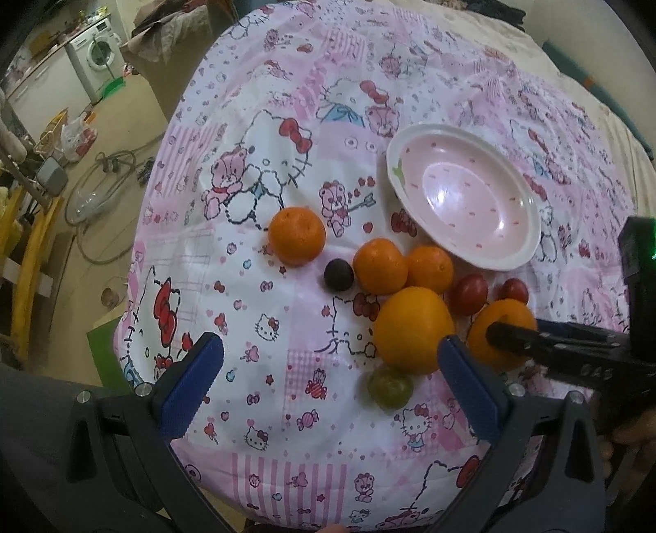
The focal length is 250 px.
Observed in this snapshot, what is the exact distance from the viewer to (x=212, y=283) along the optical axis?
0.571 feet

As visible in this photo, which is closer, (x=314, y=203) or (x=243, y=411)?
(x=243, y=411)

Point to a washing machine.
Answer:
(96,58)

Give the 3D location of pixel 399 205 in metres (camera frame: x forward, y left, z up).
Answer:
(0.229, -0.066, 0.054)

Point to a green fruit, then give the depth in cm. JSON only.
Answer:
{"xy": [390, 388], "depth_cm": 15.1}

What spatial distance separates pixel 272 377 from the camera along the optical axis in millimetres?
158

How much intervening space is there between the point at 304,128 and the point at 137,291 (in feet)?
0.819

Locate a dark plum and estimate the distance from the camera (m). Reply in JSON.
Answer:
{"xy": [338, 275], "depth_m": 0.190}

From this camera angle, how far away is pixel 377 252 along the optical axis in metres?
0.178

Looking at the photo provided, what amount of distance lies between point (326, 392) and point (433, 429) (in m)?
0.089

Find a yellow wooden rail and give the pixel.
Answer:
(29, 263)

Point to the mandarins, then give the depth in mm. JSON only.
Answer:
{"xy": [297, 236], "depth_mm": 180}

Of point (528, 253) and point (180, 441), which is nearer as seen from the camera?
point (180, 441)

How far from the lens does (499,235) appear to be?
0.234m

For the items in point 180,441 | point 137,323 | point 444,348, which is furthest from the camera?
point 137,323

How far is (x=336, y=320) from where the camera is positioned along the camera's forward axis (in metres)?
0.184

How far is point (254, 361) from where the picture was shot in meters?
0.160

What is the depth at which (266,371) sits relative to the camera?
159 millimetres

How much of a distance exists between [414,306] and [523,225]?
0.199m

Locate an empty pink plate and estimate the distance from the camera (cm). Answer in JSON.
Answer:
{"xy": [521, 254], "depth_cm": 20.2}

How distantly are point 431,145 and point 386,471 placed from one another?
335 millimetres

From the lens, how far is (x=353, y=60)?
1.104ft

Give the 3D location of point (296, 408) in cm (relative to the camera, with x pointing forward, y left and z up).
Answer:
(15.2, 2.3, -10.0)
